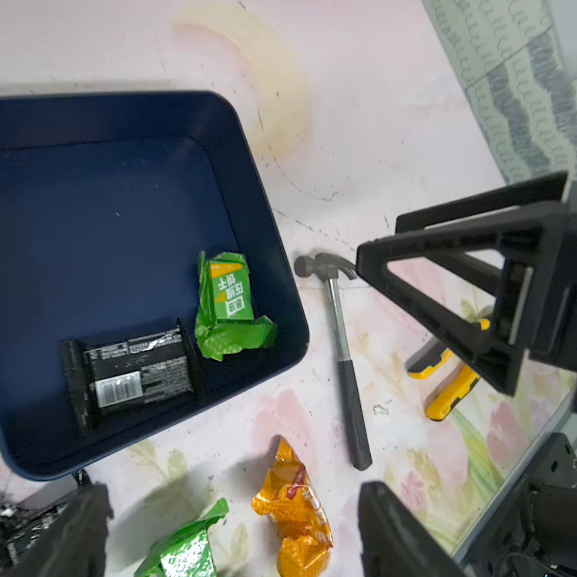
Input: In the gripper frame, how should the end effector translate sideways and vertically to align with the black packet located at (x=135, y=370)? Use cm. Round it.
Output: left: 6 cm; down: 7 cm
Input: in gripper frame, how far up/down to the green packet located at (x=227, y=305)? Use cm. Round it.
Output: down: 5 cm
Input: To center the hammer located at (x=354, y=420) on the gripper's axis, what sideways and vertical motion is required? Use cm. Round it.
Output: right: 10 cm; down: 15 cm
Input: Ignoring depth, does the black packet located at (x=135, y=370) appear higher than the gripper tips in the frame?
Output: yes
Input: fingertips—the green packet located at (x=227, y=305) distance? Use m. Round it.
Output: 0.19 m
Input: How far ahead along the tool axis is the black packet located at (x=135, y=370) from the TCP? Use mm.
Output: 135 mm
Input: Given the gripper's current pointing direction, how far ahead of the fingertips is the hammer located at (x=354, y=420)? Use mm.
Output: 178 mm
